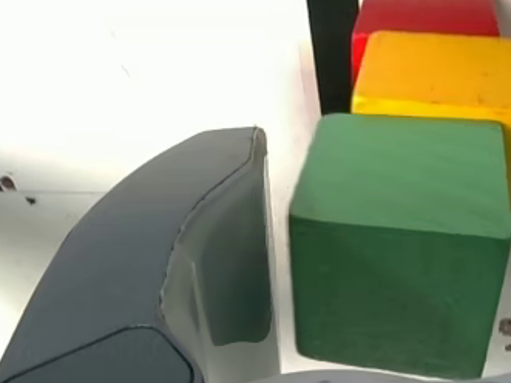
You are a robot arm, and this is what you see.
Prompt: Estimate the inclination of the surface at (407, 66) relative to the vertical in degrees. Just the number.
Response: 1

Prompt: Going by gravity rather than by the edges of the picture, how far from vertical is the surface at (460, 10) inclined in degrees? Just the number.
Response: 0

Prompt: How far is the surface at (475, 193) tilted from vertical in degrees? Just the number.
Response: 3

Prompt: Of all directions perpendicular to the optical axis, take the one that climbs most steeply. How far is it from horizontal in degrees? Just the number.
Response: 40

